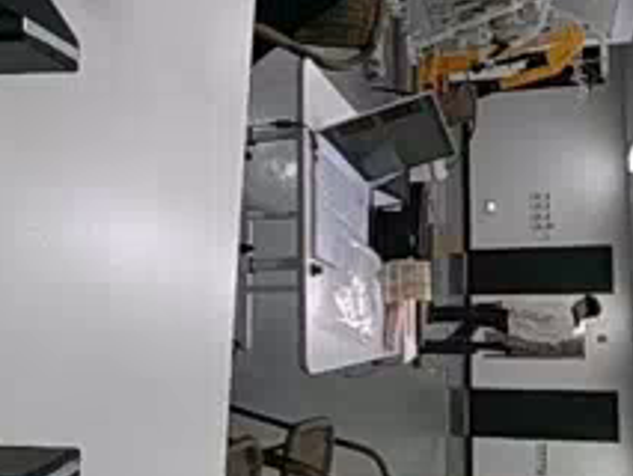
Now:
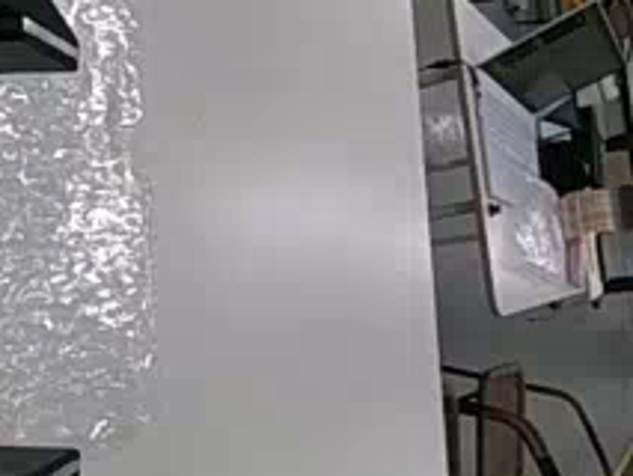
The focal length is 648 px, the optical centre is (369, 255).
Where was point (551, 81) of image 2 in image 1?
[387, 155]
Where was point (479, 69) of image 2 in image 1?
[319, 135]
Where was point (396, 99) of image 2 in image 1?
[219, 161]
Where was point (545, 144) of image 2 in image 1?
[376, 212]
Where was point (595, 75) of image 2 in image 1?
[428, 156]
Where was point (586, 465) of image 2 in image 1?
out of view
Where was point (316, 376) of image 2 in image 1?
[85, 434]
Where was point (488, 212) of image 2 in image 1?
[310, 272]
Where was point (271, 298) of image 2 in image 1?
[45, 353]
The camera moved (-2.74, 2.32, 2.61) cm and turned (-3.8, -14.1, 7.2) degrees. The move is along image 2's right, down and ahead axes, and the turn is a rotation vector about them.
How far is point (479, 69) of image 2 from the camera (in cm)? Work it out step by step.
Same point in image 1: (319, 135)
Lens distortion: small
Corrected for the turn = (319, 135) rotated by (3.8, 14.1, -7.2) degrees = (462, 86)
Shift in x = 462 − 479 = -17 px
Pixels from centre = 462 − 369 = 93 px
Depth = (focal length × move right − pixels from centre × move ahead) / shift = (648 × (-2.74) − 93 × 2.61) / (-17) = (-1775.52 − 242.73) / (-17) = -2018.25 / (-17) = 118.7 cm
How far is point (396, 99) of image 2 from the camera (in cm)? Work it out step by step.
Same point in image 1: (219, 161)
Lens distortion: small
Corrected for the turn = (219, 161) rotated by (3.8, 14.1, -7.2) degrees = (367, 129)
Shift in y = 129 − 99 = 30 px
Pixels from centre = 129 − 255 = -126 px
Depth = (focal length × move down − pixels from centre × move ahead) / shift = (648 × 2.32 − (-126) × 2.61) / 30 = (1503.36 − (-328.86)) / 30 = 1832.22 / 30 = 61.1 cm
